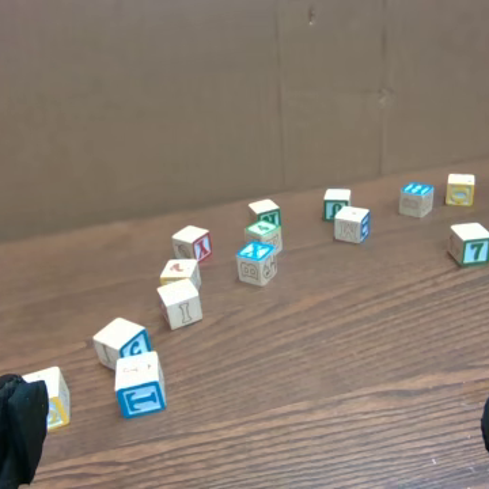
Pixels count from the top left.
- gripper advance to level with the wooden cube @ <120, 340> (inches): 8.0
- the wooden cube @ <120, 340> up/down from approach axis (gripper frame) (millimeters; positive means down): 143
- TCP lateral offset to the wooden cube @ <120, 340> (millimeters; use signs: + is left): 98
